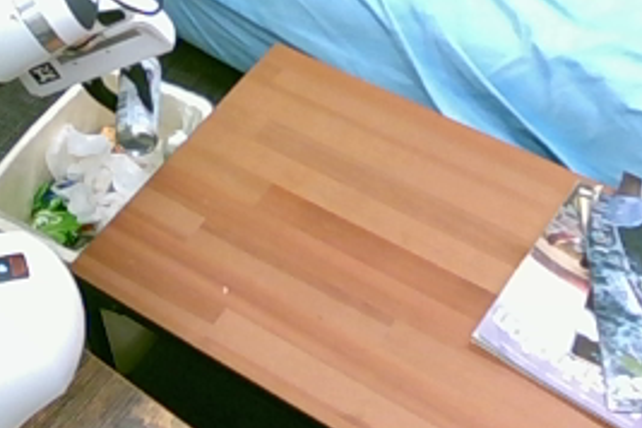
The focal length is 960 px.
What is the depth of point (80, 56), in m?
1.168
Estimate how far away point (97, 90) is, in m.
1.222
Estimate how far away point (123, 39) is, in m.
1.154
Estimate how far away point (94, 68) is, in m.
1.184
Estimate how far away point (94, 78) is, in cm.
120.6
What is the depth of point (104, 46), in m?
1.160
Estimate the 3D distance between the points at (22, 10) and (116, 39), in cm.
20.3
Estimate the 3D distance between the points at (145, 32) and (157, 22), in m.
0.021
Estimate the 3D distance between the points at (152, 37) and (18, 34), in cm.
22.7
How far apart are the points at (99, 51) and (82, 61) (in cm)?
2.6
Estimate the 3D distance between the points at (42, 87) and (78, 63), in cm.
6.2
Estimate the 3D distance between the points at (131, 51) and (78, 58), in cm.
6.5
